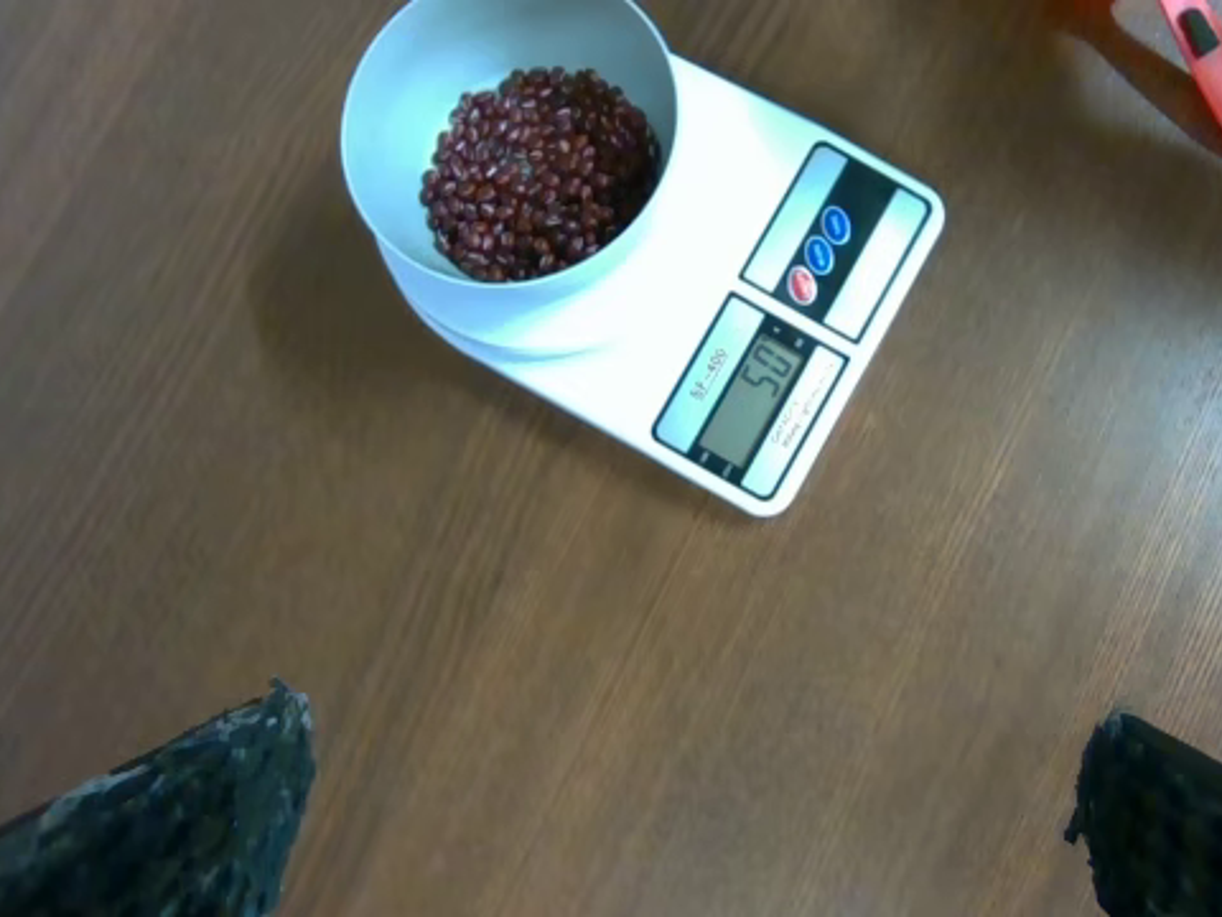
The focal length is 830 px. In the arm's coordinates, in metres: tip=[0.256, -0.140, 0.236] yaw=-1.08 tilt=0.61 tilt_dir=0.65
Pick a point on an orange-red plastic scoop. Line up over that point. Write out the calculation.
Orange-red plastic scoop: pixel (1220, 67)
Where the gripper would land: (770, 632)
Offset right in the image ≈ 0.187 m
Offset up in the image ≈ 0.232 m
Image right, in the arm's axes = (cos(yaw), sin(yaw)) = (cos(-1.08), sin(-1.08)) = (0.471, -0.882)
Image up, in the arm's axes = (-sin(yaw), cos(yaw)) = (0.882, 0.471)
Move = offset right × image right + offset up × image up = 0.187 × (0.471, -0.882) + 0.232 × (0.882, 0.471) = (0.293, -0.056) m
Target = tip + move = (0.256, -0.140) + (0.293, -0.056) = (0.549, -0.196) m
Length of the move = √(0.293² + (-0.056)²) = 0.298 m
Already lined up (within 0.02 m)? 0.298 ≥ 0.02, so no
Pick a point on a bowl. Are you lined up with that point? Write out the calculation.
Bowl: pixel (449, 47)
Where the gripper would land: (770, 632)
Offset right in the image ≈ -0.119 m
Offset up in the image ≈ 0.218 m
Image right, in the arm's axes = (cos(yaw), sin(yaw)) = (cos(-1.08), sin(-1.08)) = (0.471, -0.882)
Image up, in the arm's axes = (-sin(yaw), cos(yaw)) = (0.882, 0.471)
Move = offset right × image right + offset up × image up = -0.119 × (0.471, -0.882) + 0.218 × (0.882, 0.471) = (0.136, 0.208) m
Target = tip + move = (0.256, -0.140) + (0.136, 0.208) = (0.392, 0.068) m
Length of the move = √(0.136² + 0.208²) = 0.249 m
Lined up (within 0.02 m)? 0.249 ≥ 0.02, so no
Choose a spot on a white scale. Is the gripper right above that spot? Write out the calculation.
White scale: pixel (754, 294)
Where the gripper would land: (770, 632)
Offset right in the image ≈ -0.006 m
Offset up in the image ≈ 0.135 m
Image right, in the arm's axes = (cos(yaw), sin(yaw)) = (cos(-1.08), sin(-1.08)) = (0.471, -0.882)
Image up, in the arm's axes = (-sin(yaw), cos(yaw)) = (0.882, 0.471)
Move = offset right × image right + offset up × image up = -0.006 × (0.471, -0.882) + 0.135 × (0.882, 0.471) = (0.116, 0.069) m
Target = tip + move = (0.256, -0.140) + (0.116, 0.069) = (0.372, -0.071) m
Length of the move = √(0.116² + 0.069²) = 0.135 m
Lined up (within 0.02 m)? 0.135 ≥ 0.02, so no
